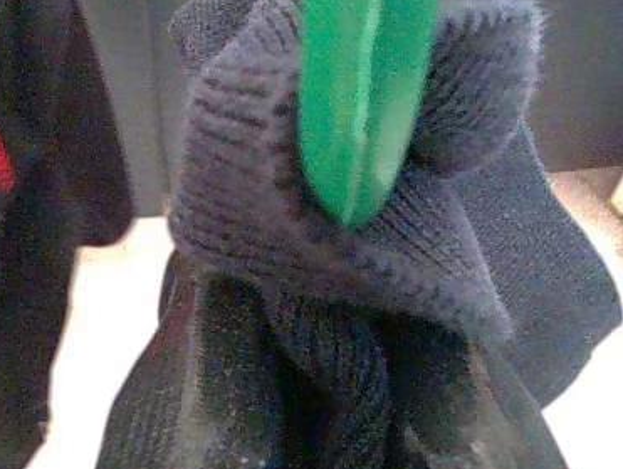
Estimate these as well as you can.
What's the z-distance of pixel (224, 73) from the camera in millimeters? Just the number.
60
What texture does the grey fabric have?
Ribbed knit
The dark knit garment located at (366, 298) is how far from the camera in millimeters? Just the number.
62
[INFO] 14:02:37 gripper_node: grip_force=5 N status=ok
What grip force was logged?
The logged grip force was 5 N.
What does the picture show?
A close-up of dark, bunched-up knit fabric with a green pointed object in front of it, on a light surface.
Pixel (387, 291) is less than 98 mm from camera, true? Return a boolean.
True
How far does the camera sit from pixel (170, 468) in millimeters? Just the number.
56
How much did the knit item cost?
Can't tell from the photo
